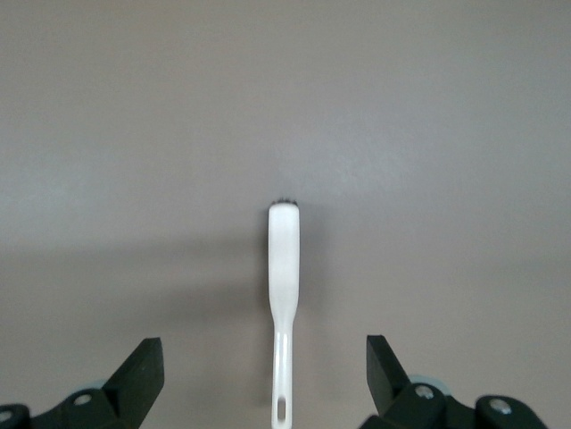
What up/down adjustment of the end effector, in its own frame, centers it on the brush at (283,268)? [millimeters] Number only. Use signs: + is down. 37
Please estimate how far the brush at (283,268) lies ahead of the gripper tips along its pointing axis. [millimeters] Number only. 268
